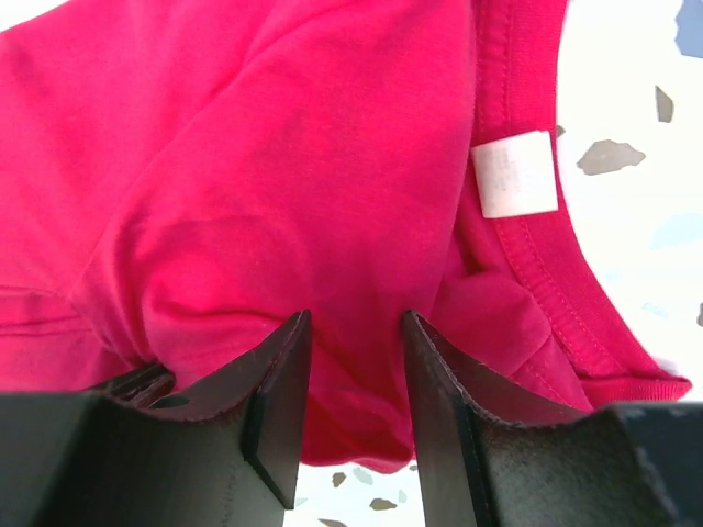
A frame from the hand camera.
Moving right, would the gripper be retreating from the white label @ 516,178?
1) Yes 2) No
2
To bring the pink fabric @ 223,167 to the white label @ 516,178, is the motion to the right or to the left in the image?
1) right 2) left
1
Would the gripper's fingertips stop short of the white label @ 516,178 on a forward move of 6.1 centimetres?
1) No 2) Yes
1
